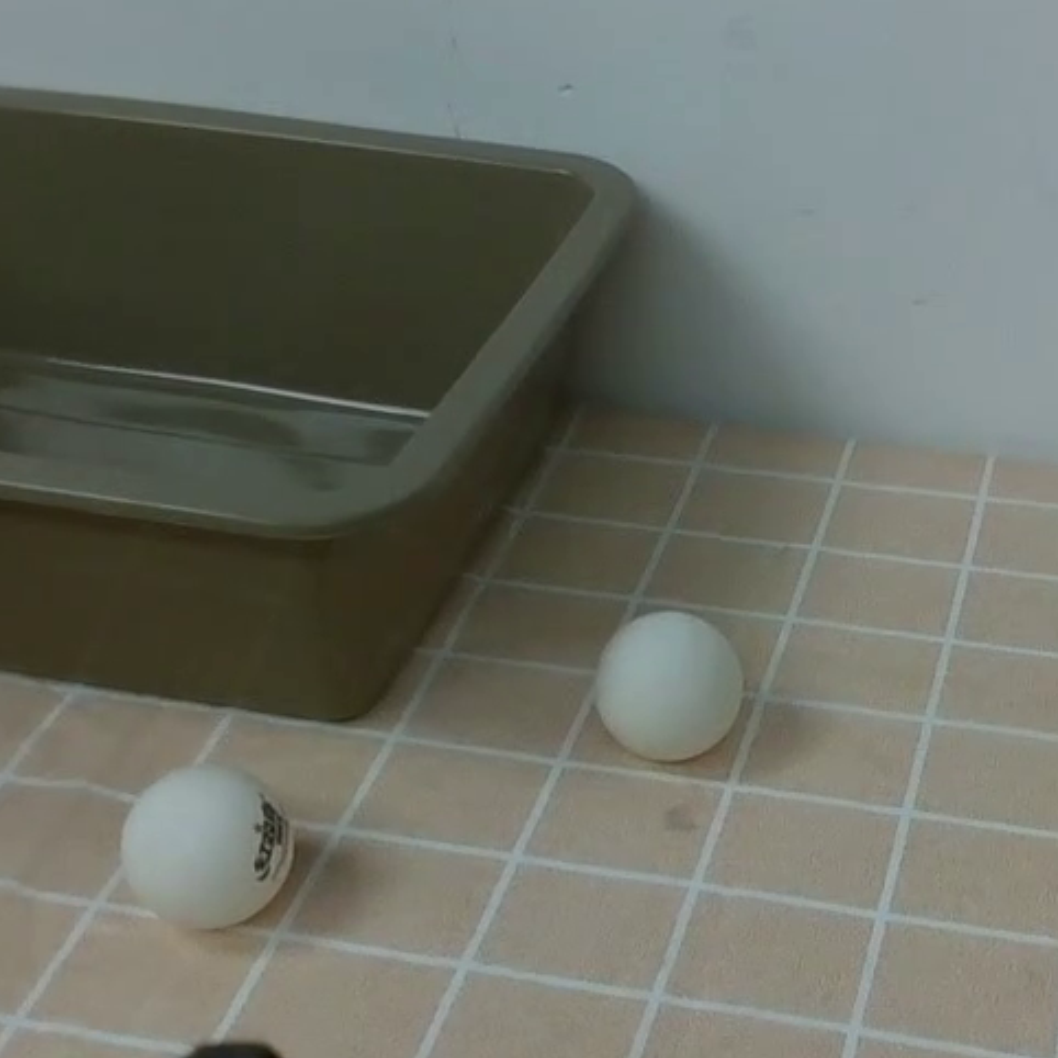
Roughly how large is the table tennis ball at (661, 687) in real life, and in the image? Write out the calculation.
Actual size ≈ 3.9 cm
Opposite edges: (595, 687), (743, 687)
Apparent size = 743 - 595 = 148 px
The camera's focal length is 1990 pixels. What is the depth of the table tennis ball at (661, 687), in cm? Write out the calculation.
Depth = focal length · actual size / apparent size = 1990 · 3.9 / 148 = 52.4 cm
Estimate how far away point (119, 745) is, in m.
0.546
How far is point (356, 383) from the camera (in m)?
0.689
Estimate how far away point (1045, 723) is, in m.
0.554
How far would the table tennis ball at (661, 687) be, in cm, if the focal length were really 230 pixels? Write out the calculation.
Depth = focal length · actual size / apparent size = 230 · 3.9 / 148 = 6.1 cm
